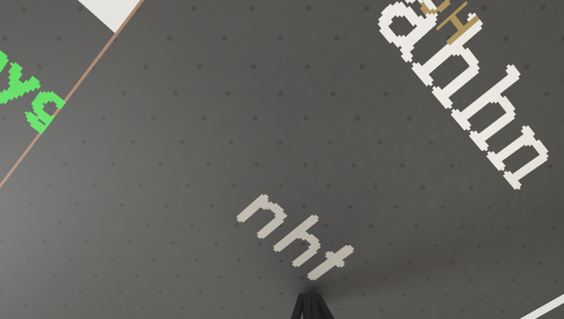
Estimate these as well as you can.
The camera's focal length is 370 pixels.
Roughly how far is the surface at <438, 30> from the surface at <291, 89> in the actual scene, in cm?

3.2

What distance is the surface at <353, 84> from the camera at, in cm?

8.0

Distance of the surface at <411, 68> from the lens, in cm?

7.8

